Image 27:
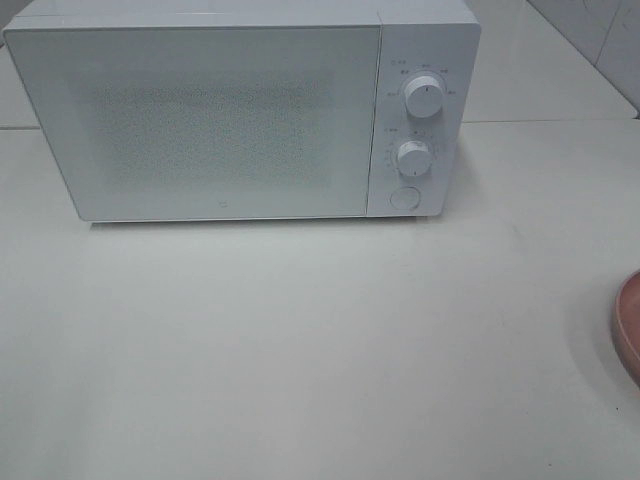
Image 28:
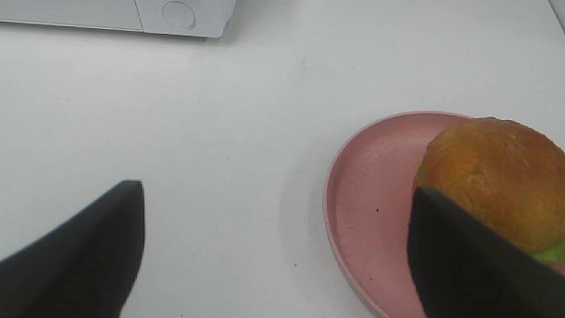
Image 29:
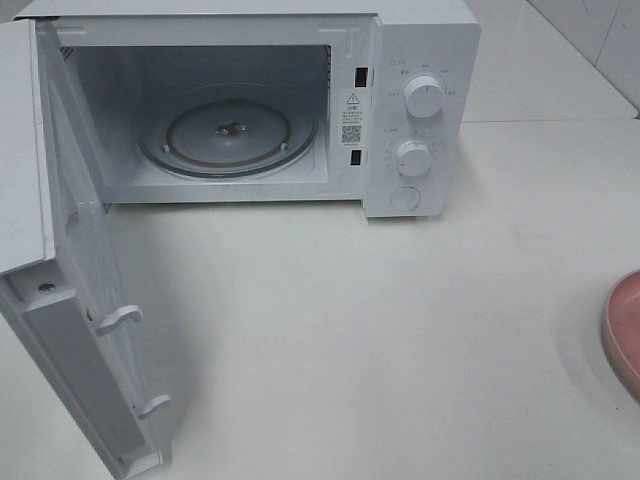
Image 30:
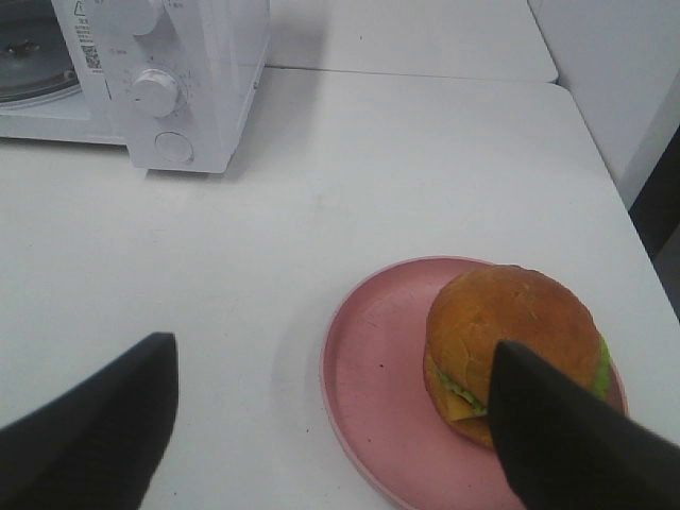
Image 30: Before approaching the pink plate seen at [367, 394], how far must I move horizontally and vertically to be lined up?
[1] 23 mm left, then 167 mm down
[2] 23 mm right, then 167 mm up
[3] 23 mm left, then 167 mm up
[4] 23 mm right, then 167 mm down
[4] 23 mm right, then 167 mm down
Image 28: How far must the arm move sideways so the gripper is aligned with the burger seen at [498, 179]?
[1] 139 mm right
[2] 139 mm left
[1] 139 mm right
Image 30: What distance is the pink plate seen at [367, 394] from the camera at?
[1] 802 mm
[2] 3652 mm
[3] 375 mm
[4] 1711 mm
[3] 375 mm
